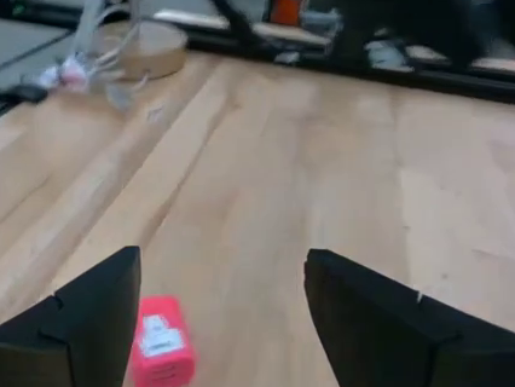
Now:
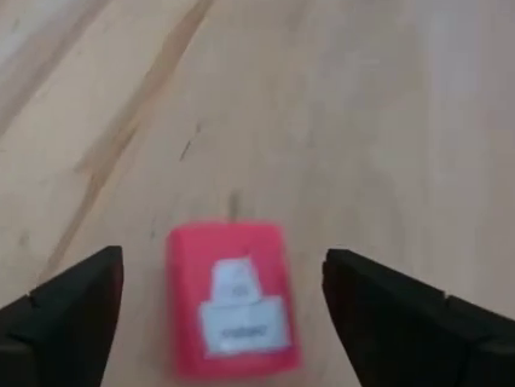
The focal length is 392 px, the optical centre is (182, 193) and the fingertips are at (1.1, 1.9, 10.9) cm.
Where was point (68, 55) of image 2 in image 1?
[81, 244]
